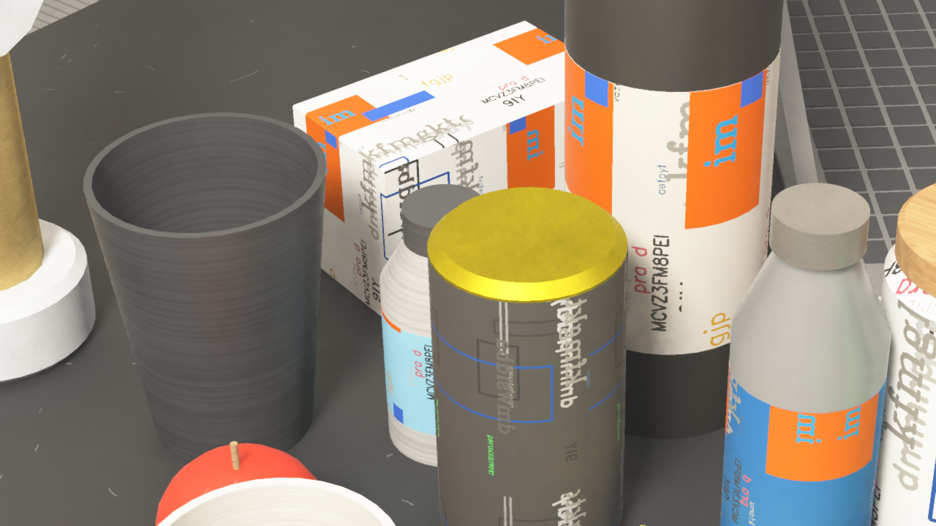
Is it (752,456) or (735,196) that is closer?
(752,456)

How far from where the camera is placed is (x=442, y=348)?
65.9cm

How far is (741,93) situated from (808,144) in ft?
0.314

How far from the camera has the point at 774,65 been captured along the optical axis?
690mm

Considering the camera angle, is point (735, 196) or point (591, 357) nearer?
point (591, 357)

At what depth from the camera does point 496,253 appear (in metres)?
0.644

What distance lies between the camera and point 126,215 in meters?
0.739

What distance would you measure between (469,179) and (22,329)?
0.616ft

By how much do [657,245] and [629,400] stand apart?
0.072 m

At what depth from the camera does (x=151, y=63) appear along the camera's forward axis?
102.1 centimetres

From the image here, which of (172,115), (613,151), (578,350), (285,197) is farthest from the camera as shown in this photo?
(172,115)

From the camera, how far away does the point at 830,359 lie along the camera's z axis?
2.016 feet

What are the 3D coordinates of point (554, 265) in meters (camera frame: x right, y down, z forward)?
(0.028, 0.001, 0.637)

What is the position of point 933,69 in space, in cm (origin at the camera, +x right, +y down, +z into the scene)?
(22.6, -9.4, 96.5)

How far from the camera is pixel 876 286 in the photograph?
814 mm

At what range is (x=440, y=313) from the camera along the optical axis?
65.2 centimetres

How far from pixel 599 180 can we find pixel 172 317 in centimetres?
15.8
